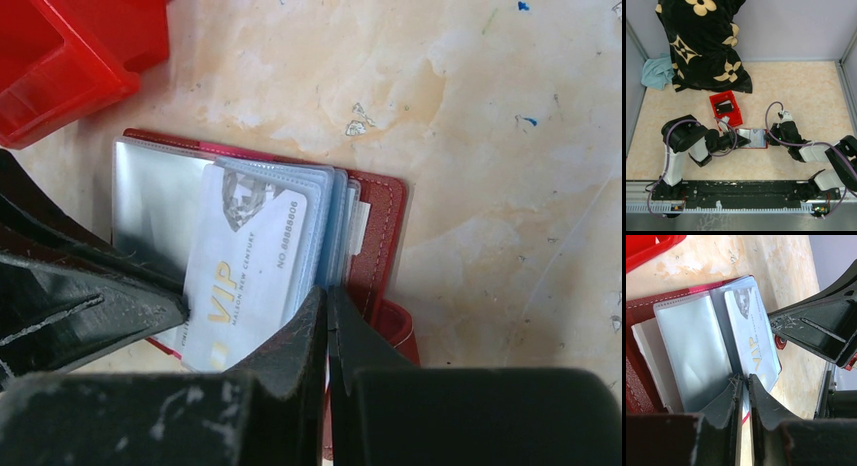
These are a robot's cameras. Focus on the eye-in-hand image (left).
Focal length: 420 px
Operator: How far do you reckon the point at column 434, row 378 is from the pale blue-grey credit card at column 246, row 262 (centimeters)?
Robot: I get 13.4 centimeters.
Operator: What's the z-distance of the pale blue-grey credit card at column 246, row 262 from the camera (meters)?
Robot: It's roughly 0.163 meters from the lens.
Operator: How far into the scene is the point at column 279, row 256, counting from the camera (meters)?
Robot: Estimated at 0.153 meters.
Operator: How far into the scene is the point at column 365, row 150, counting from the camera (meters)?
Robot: It's roughly 0.150 meters from the lens.
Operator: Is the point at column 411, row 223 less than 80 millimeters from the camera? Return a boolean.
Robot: False
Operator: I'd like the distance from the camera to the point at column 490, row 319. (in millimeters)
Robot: That's 125 millimeters.
